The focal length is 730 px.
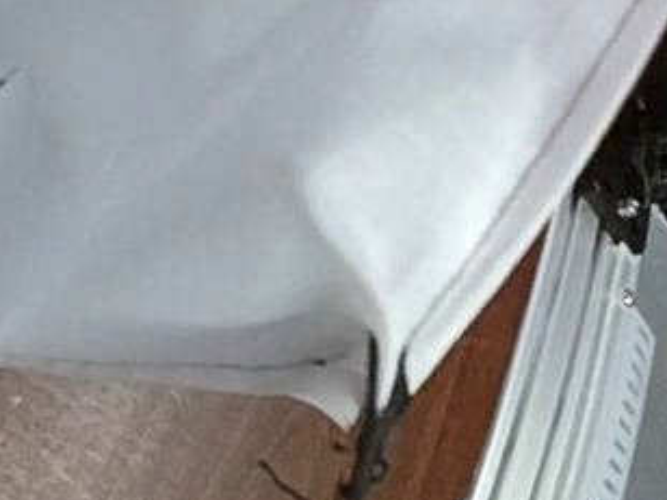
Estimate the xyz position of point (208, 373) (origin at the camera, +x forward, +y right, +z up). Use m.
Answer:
(0.104, -0.018, -0.018)

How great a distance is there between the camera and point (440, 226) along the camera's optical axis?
9.1 cm

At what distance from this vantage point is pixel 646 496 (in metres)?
0.373

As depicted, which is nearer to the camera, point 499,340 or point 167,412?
point 167,412

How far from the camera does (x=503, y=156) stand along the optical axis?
0.333ft

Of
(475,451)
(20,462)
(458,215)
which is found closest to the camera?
(458,215)

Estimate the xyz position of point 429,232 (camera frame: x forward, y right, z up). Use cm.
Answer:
(9.1, 1.2, 0.2)

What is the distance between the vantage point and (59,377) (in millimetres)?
158

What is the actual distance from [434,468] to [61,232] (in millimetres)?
175

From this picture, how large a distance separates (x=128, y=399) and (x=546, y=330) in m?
0.199

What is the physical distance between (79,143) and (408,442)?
6.43 inches

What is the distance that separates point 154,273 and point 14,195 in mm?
33

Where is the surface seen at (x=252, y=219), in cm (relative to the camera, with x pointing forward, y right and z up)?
(9.8, -1.1, 0.4)

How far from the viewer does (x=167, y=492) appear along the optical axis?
175 mm

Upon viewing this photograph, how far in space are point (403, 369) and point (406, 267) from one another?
0.013 meters

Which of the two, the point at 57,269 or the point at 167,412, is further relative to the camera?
the point at 167,412

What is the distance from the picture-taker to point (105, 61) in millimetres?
116

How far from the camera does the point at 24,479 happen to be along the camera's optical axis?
0.150 meters

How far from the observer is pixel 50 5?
119 mm

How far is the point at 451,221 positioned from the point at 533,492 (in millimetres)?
239

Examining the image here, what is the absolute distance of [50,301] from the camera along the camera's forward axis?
112 millimetres

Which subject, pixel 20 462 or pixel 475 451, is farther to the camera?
pixel 475 451

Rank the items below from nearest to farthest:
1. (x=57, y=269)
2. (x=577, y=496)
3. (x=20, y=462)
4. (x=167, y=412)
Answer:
(x=57, y=269)
(x=20, y=462)
(x=167, y=412)
(x=577, y=496)
